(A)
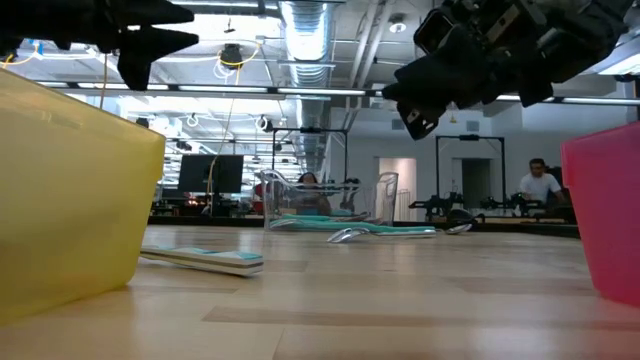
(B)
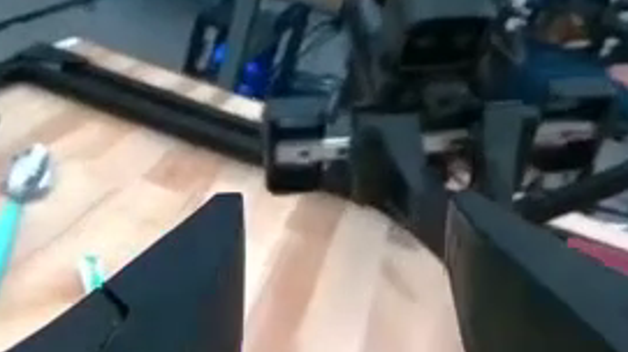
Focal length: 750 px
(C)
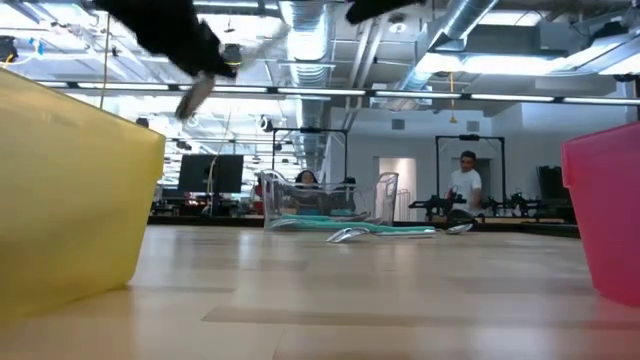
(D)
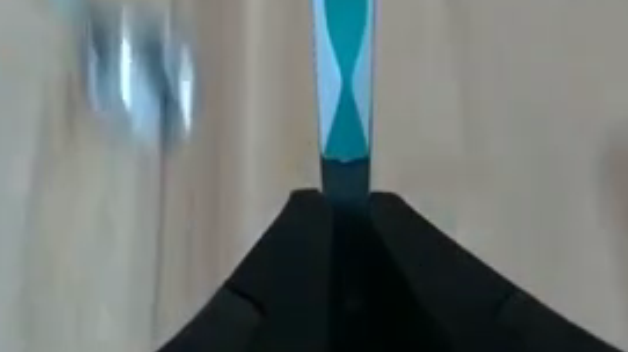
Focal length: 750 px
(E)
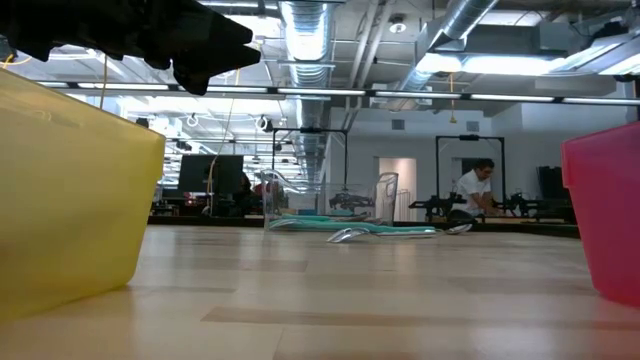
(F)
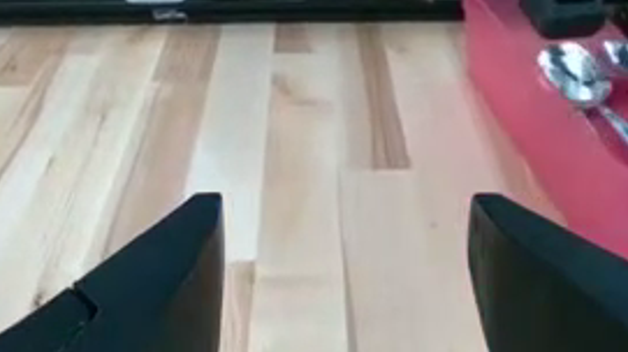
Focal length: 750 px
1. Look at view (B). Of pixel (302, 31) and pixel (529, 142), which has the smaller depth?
Closer: pixel (529, 142)
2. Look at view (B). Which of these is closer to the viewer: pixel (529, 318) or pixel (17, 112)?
Pixel (529, 318), by the look of it.
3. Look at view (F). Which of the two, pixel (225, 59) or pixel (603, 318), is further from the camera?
pixel (225, 59)
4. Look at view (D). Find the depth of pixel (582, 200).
Estimated at 271mm.
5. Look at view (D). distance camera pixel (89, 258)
Roughly 282mm.
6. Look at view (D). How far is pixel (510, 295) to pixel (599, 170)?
approx 216mm
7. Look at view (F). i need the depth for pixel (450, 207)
The camera is 421mm from pixel (450, 207).
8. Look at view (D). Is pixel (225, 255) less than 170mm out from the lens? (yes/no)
No.
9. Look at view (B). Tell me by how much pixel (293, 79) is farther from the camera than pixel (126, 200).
Depth difference is 2486mm.
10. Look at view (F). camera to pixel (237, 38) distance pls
It's roughly 600mm from the lens.
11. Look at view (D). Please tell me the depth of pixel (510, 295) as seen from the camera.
Its depth is about 76mm.
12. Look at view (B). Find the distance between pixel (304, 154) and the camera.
Maybe 394mm.
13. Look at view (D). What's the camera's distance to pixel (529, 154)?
Close to 281mm.
